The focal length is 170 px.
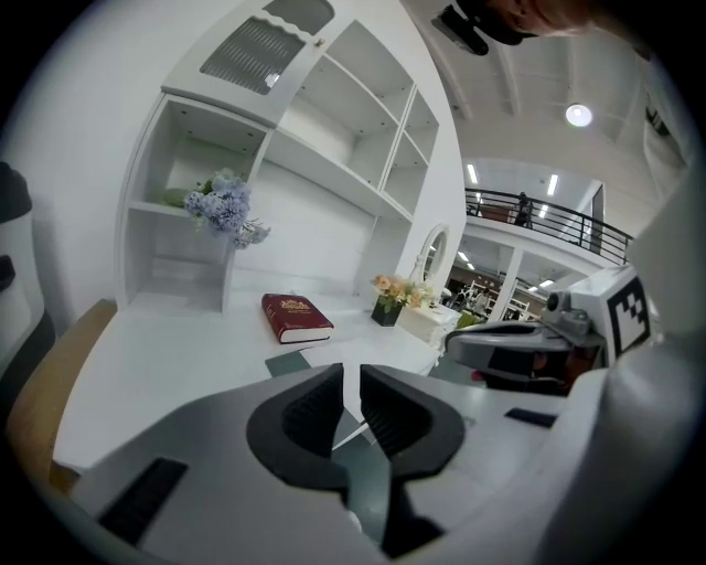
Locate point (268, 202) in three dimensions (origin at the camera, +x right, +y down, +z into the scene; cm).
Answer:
(-32.1, -31.1, 56.7)

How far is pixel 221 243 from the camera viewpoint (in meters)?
0.500

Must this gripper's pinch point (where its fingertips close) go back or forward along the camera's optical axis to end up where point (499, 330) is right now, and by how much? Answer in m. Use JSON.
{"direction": "forward", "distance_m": 0.024}

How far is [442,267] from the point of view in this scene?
195.0 cm

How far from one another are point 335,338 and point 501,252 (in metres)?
5.165

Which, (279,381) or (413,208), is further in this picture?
(413,208)

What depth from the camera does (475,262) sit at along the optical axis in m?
4.312

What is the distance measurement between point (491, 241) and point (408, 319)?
3.614 meters

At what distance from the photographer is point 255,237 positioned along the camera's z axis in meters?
0.336

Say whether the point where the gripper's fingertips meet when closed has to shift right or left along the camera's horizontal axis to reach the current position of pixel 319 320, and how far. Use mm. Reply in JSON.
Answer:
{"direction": "left", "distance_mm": 107}

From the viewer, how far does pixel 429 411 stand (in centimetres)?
4.7

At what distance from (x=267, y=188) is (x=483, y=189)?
225.42 inches

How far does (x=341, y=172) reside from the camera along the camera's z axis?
1.586ft

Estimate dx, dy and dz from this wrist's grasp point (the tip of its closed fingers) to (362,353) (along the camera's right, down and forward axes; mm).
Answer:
(22, 152, 352)

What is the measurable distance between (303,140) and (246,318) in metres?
0.518

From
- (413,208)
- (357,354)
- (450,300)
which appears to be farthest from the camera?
(450,300)

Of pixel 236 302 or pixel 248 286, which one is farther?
pixel 248 286

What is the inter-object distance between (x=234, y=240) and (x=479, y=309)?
5.777 meters

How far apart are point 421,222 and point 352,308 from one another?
1.003 meters

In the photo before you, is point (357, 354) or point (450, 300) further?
point (450, 300)

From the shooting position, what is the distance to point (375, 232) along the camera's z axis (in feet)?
3.124

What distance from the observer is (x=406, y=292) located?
56.7 centimetres

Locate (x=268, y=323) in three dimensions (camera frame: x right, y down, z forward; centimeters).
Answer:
(-24.4, 12.0, 45.2)

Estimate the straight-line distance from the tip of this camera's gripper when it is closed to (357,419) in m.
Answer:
0.233

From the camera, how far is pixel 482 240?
354.8 cm

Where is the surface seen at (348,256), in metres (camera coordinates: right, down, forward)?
(-0.023, -0.150, 0.931)

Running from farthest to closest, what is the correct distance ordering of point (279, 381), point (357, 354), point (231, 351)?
point (357, 354) > point (231, 351) > point (279, 381)
